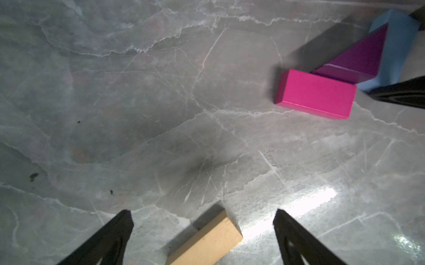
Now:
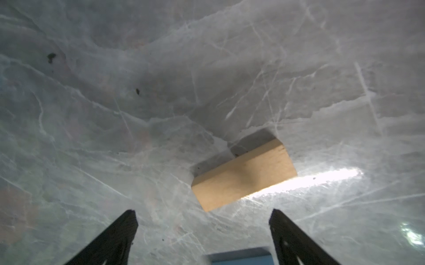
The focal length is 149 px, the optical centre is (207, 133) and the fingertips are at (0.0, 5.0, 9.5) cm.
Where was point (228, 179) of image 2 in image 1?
[194, 254]
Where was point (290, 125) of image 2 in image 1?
[232, 197]
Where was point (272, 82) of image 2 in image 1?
[212, 170]
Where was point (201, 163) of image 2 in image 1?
[171, 242]
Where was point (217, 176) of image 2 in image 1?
[184, 254]
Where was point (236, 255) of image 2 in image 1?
out of view
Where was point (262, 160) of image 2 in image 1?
[215, 232]
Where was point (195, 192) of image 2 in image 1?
out of view
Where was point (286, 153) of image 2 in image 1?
[231, 223]
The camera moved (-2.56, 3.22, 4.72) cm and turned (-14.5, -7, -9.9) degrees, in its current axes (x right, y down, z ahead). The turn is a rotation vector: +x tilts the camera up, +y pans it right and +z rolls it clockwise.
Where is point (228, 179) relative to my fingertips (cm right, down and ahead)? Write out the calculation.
Same point in image 1: (194, 254)
Lens distortion: small
With the camera's turn undone = (194, 254) rotated by (14.5, 7, 9.9) degrees = (198, 199)
Shift in x = 198 - 228 = -30 px
Pixels from centre = 198 - 207 = -9 px
Depth = (focal length * move right - pixels from centre * move ahead) / shift = (149 * (-2.56) - (-9) * 4.72) / (-30) = (-381.44 - (-42.48)) / (-30) = -338.96 / (-30) = 11.3 cm
Right of the camera ≈ 1.6 cm
Down from the camera ≈ 3.3 cm
Offset = (right, down, depth) - fingertips = (1.6, 3.3, 11.3) - (0.0, 5.0, 9.5) = (1.6, -1.7, 1.8) cm
Between the fingers? no
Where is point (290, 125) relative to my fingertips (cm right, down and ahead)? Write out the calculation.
Same point in image 1: (232, 197)
Lens distortion: small
With the camera's turn undone = (232, 197) rotated by (14.5, 7, 9.9) degrees = (241, 162)
Shift in x = 241 - 290 = -49 px
Pixels from centre = 241 - 207 = 34 px
Depth = (focal length * move right - pixels from centre * move ahead) / shift = (149 * (-2.56) - 34 * 4.72) / (-49) = (-381.44 - 160.48) / (-49) = -541.92 / (-49) = 11.1 cm
Right of the camera = (x - centre x) * depth / focal length = (290 - 207) * 11.1 / 149 = 6.2 cm
Down from the camera = (y - centre y) * depth / focal length = (125 - 133) * 11.1 / 149 = -0.6 cm
Offset = (right, down, depth) - fingertips = (6.2, -0.6, 11.1) - (0.0, 5.0, 9.5) = (6.2, -5.6, 1.6) cm
Between the fingers? no
